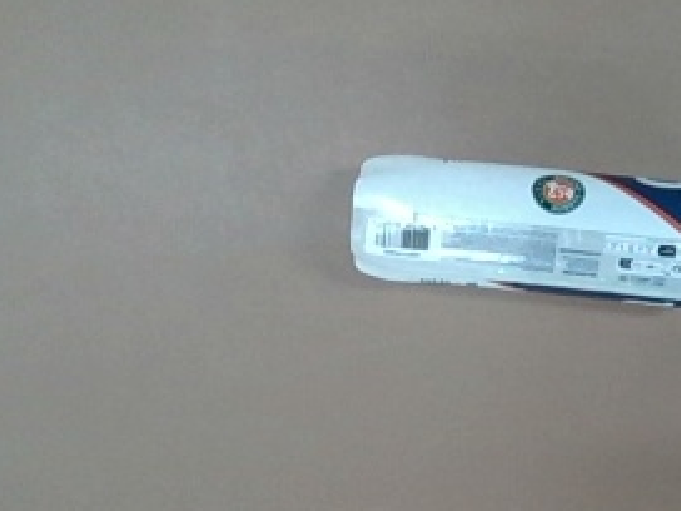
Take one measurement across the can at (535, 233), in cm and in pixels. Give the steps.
True span ≈ 6.9 cm
Edges: (531, 288), (542, 169)
Apparent span = √((542 - 531)² + (288 - 169)²) = 120 px
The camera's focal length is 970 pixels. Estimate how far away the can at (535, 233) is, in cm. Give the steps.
Distance from the camera = focal length · true span / apparent span = 970 · 6.9 / 120 = 55.8 cm
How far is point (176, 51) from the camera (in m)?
0.620
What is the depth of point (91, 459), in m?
0.656
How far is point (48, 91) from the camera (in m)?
0.627
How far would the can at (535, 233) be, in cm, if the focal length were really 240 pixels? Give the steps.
Distance from the camera = focal length · true span / apparent span = 240 · 6.9 / 120 = 13.8 cm
